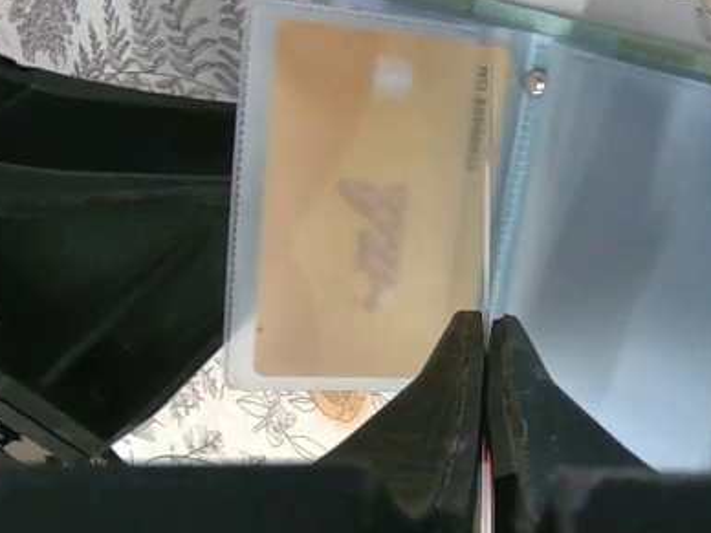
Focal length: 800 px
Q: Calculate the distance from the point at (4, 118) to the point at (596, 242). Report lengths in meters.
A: Straight line: 0.148 meters.
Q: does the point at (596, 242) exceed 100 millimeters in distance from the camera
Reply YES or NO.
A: YES
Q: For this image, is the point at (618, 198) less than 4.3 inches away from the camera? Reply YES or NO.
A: NO
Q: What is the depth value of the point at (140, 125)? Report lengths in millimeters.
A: 220 millimeters, roughly.
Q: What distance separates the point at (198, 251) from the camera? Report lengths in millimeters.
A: Looks like 190 millimeters.
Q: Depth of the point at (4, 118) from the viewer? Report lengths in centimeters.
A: Roughly 21.1 centimeters from the viewpoint.
